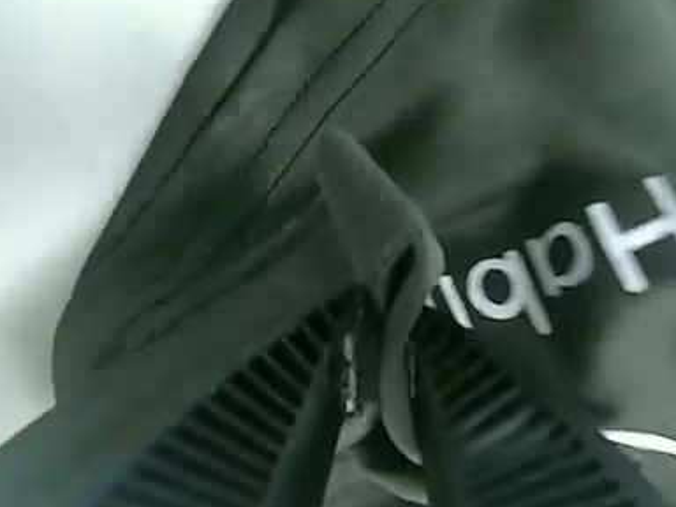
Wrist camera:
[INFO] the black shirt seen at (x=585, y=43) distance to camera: 15.5 centimeters
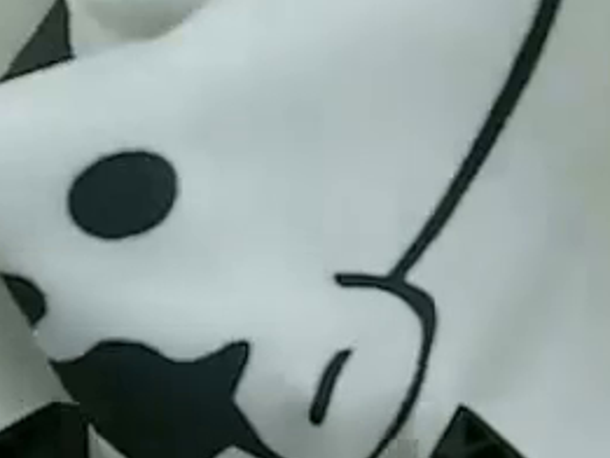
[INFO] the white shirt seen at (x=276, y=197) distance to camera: 13.7 centimeters
